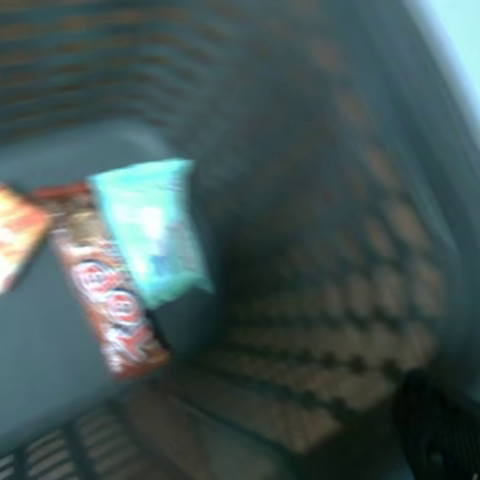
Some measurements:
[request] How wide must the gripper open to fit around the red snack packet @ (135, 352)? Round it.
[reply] Around 4 centimeters across.
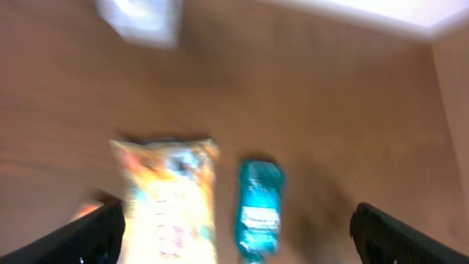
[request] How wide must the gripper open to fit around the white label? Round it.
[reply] Around 3 centimeters across.
